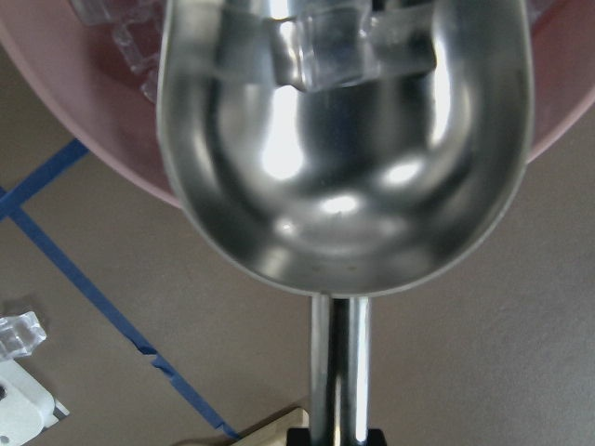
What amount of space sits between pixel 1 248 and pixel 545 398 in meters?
0.361

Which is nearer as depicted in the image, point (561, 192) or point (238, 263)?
point (238, 263)

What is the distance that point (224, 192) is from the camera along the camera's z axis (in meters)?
0.127

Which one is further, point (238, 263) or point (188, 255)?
point (188, 255)

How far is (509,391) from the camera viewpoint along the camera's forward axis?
0.289 metres

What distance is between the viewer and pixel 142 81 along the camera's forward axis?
0.166 meters

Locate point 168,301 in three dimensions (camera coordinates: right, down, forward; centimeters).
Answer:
(-8.1, 5.0, 26.7)

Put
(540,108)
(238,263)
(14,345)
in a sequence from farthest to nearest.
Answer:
(14,345) → (540,108) → (238,263)

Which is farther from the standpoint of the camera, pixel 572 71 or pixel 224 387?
pixel 224 387

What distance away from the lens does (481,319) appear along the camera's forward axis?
0.883 feet

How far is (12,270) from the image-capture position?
261mm

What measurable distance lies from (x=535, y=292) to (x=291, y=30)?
8.74 inches

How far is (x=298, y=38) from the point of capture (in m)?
0.131

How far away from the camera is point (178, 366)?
28.4cm

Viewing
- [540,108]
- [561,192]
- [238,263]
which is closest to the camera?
[238,263]

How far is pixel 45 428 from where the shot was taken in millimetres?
304

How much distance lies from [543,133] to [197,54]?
109mm

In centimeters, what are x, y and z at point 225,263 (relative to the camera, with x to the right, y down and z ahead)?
(-4.4, 2.5, 25.8)

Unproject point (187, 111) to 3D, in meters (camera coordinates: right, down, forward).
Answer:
(-0.033, -0.032, 0.126)

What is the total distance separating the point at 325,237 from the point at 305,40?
0.060m

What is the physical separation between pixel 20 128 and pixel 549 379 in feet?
1.170

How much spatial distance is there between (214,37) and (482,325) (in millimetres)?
235

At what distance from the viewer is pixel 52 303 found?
0.268 m
